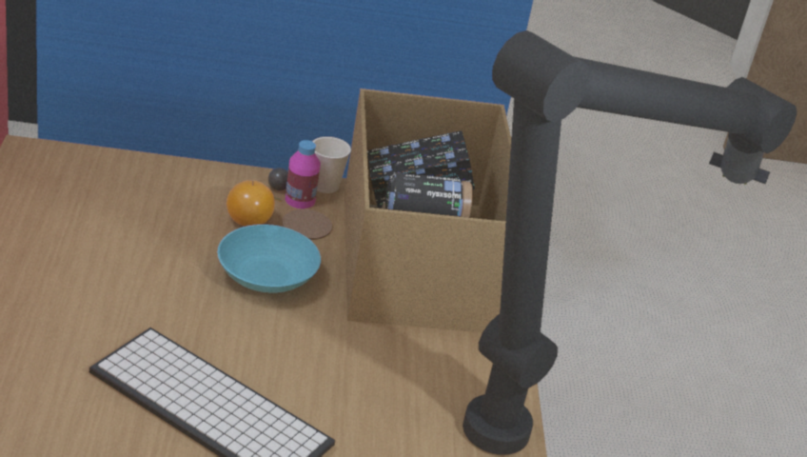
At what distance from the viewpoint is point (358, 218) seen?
2066mm

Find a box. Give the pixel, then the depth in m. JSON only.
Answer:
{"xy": [420, 161], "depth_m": 2.186}

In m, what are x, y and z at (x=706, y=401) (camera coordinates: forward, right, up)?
(3.095, 0.732, -0.417)

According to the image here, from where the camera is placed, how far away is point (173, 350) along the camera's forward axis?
1935 millimetres

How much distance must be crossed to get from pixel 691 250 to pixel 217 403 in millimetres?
2084

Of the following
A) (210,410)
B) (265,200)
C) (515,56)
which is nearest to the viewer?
(515,56)

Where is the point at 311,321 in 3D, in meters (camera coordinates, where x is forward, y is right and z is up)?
(2.069, -0.148, -0.150)

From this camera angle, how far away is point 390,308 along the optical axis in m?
2.075

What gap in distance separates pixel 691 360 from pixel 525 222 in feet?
5.655

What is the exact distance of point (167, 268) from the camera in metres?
2.123

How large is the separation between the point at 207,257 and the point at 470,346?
46.9 cm

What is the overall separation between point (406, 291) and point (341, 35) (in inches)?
30.13

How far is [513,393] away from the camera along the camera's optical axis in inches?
72.43

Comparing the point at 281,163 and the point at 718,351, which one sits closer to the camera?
the point at 281,163

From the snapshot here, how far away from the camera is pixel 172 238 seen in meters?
2.193

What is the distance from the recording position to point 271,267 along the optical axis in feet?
7.099

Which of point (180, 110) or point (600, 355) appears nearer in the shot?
point (180, 110)

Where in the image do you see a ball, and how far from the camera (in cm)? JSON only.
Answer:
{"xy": [278, 178], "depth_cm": 233.4}

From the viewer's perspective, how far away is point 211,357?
196.1cm
